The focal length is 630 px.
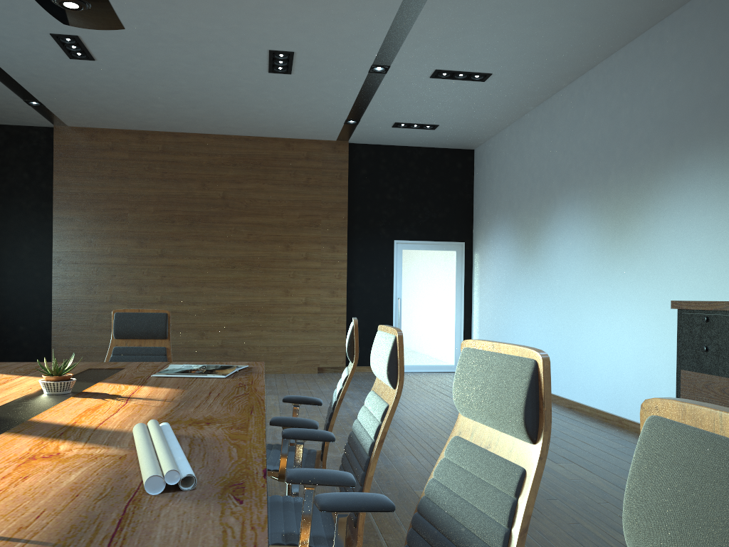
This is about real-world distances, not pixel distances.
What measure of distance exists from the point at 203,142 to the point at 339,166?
2.13 metres

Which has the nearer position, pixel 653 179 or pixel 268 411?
pixel 653 179

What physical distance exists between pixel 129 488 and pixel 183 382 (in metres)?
1.72

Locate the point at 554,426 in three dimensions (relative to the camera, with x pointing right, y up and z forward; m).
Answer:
(1.84, -1.20, 6.12)

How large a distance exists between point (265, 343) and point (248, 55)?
4.68m

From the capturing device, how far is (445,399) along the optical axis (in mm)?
7615

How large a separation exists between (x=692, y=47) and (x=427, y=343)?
618 cm

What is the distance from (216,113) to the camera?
28.4 feet

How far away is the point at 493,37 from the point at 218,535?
5.88 m

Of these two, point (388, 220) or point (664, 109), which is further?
point (388, 220)

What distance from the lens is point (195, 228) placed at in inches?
383

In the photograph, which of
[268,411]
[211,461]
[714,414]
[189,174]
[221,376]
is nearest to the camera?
[714,414]

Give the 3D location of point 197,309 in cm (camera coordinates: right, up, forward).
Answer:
(-258, -11, 974)

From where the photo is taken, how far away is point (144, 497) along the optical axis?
1336 millimetres

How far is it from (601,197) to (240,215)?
18.0 feet

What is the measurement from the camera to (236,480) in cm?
147

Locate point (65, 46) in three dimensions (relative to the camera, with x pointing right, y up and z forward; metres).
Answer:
(-3.03, 2.59, 6.38)

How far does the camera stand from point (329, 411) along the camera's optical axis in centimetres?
303

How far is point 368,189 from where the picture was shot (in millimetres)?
10251

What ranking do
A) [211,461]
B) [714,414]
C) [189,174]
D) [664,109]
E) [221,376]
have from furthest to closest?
1. [189,174]
2. [664,109]
3. [221,376]
4. [211,461]
5. [714,414]

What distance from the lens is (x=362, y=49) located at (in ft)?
20.8

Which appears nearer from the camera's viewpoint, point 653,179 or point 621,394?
point 653,179

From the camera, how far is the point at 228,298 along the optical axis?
9.81 meters
